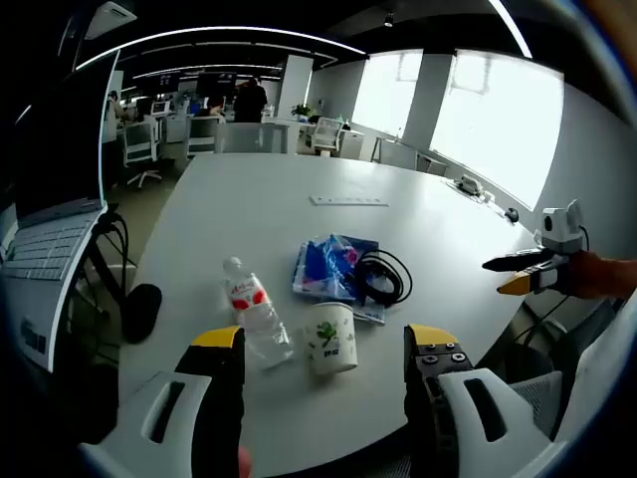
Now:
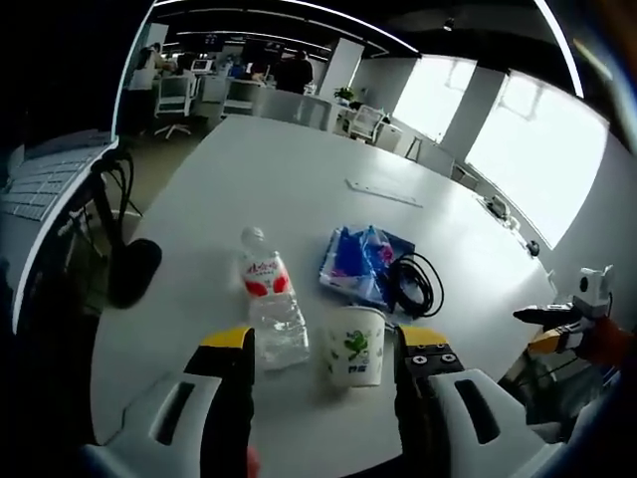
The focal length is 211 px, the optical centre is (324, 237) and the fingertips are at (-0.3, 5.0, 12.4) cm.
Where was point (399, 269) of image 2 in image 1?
[365, 266]
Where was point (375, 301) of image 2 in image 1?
[344, 297]
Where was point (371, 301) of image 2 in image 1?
[340, 298]
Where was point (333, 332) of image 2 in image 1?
[308, 327]
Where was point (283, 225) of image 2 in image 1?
[257, 250]
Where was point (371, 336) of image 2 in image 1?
[339, 324]
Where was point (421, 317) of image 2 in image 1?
[394, 304]
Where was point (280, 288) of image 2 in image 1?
[258, 300]
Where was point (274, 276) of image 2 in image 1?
[252, 292]
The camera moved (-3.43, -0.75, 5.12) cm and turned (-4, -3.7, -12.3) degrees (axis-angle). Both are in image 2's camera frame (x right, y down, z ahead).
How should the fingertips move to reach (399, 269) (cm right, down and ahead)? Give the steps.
Match in image 1: (365, 266)
Lens distortion: too large to triangulate
Depth ~ 31.7 cm
Right of the camera ~ 11.9 cm
Down from the camera ~ 5.0 cm
From the fingertips = (right, down, depth) - fingertips = (11.9, 5.0, 31.7) - (-0.3, 5.0, 12.4) = (12.2, 0.0, 19.3) cm
Would closing now pinch that exact spot? no
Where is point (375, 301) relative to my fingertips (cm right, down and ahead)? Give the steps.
Match in image 1: (344, 297)
Lens distortion: too large to triangulate
Depth ~ 26.2 cm
Right of the camera ~ 6.7 cm
Down from the camera ~ 8.3 cm
From the fingertips = (right, down, depth) - fingertips = (6.7, 8.3, 26.2) - (-0.3, 5.0, 12.4) = (7.0, 3.3, 13.8) cm
Would closing now pinch that exact spot? no
